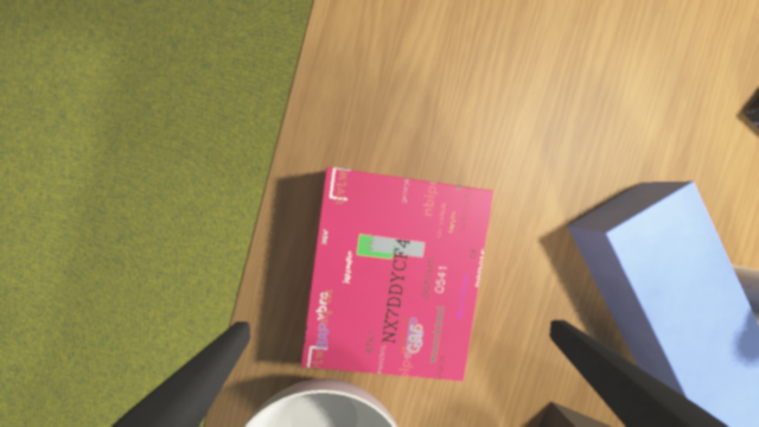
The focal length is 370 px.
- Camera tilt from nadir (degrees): 7
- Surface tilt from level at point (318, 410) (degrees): 0
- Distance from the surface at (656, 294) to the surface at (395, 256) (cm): 21.5
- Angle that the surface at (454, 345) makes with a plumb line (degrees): 90
